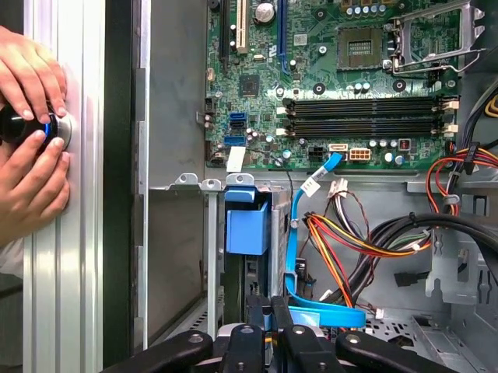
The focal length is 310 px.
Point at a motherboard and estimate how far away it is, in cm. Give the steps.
Location: (312, 79)
Opposite edges: (206, 85), (457, 85)
Size in the image = 457 − 206 = 251 px
Real size ≈ 24.4 cm
Distance = focal length × real size / size in the image = 310 × 24.4 / 251 = 30.1 cm
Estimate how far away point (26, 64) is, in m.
0.348
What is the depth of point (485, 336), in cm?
22.9
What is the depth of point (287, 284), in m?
0.243
